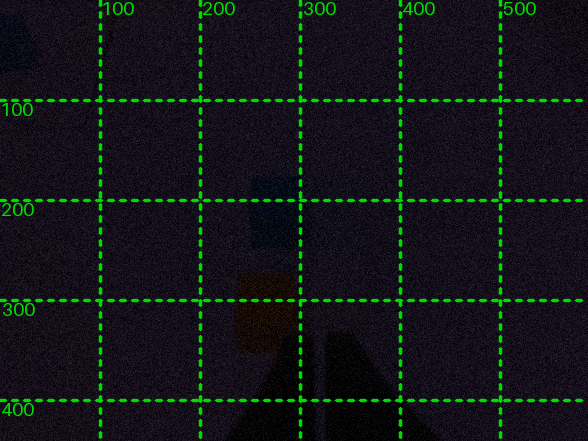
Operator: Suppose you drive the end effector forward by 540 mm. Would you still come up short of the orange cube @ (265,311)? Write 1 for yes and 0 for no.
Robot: 0
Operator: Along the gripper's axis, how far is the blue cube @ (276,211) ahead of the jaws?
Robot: Estimated 288 mm.
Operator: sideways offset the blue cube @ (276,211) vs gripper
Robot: Looks like 8 mm to the left.
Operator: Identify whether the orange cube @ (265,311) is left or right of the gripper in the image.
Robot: Left, judging by the image.
